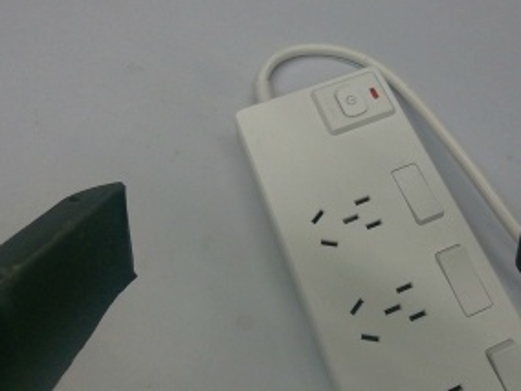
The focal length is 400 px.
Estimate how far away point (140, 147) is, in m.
0.231
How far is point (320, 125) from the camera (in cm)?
20.8
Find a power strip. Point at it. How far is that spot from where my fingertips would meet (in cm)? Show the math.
Where the fingertips would meet: pixel (317, 193), depth: about 11.2 cm
Power strip: pixel (419, 329), depth: about 17.1 cm
Ahead = object depth - fingertip depth = 17.1 - 11.2 = 5.9 cm
Right of the fingertips: about 4.9 cm
Down from the fingertips: about 6.2 cm
Distance = sqrt(ahead^2 + right^2 + down^2) = sqrt(5.9^2 + 4.9^2 + 6.2^2) = 9.9 cm
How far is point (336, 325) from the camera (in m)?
0.172
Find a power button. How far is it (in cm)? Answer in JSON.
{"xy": [353, 101], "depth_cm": 21.1}
